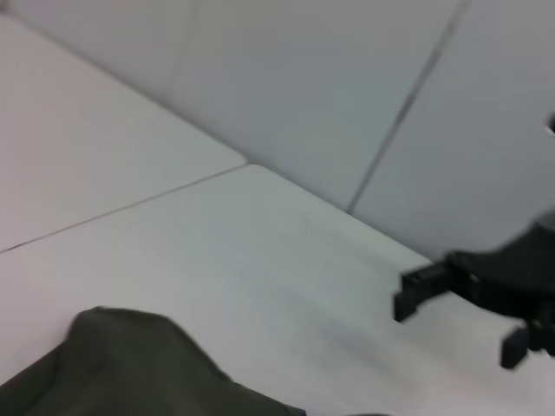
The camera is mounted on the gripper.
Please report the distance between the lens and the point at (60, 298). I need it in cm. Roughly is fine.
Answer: 43 centimetres
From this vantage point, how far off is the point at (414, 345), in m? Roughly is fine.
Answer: 0.57 metres
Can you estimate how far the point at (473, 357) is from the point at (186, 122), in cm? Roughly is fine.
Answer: 58 centimetres
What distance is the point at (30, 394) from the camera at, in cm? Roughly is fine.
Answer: 35 centimetres
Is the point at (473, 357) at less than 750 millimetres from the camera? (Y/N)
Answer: Y
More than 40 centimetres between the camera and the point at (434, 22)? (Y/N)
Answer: Y
